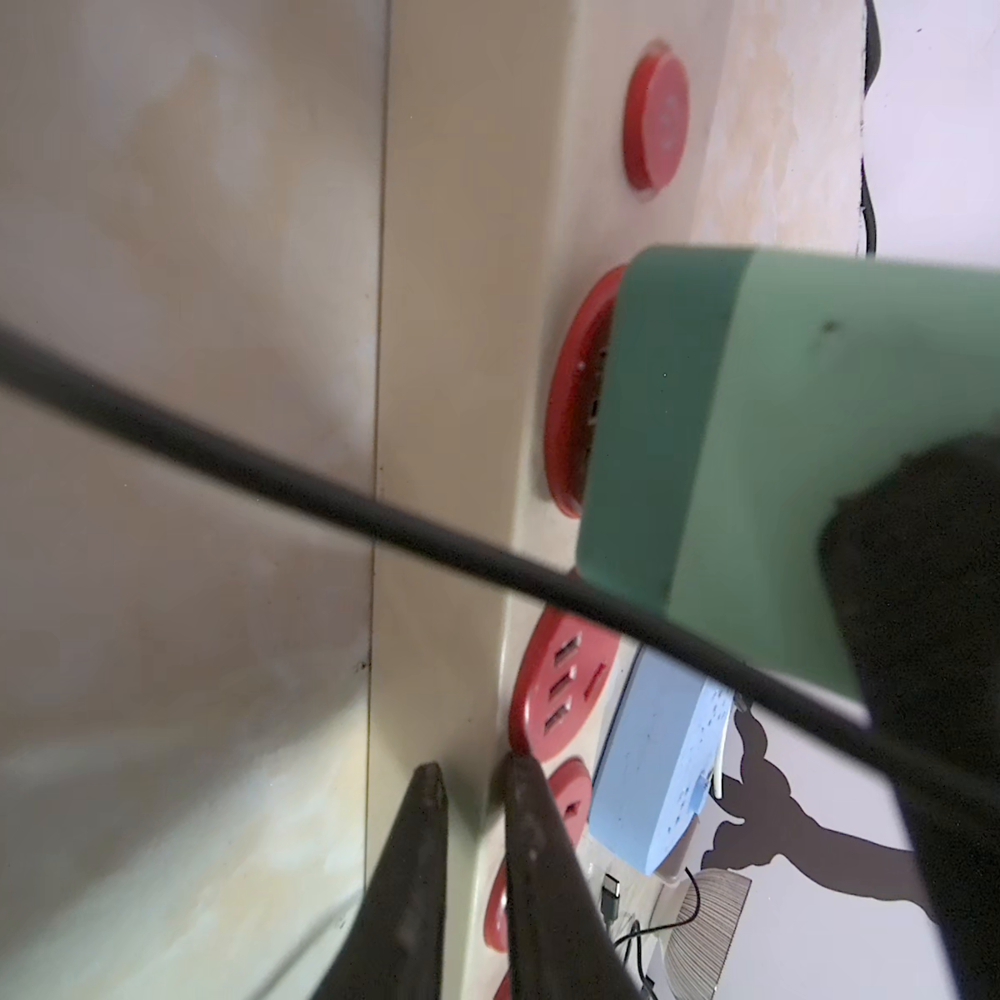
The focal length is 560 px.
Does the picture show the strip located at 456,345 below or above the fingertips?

above

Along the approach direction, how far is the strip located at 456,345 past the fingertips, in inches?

0.6

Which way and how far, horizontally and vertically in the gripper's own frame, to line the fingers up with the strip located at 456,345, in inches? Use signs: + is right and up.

[-0.1, 2.7]

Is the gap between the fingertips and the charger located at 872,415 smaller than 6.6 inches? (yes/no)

yes

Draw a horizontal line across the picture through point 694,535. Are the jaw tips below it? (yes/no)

yes

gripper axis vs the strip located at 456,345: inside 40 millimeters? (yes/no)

no

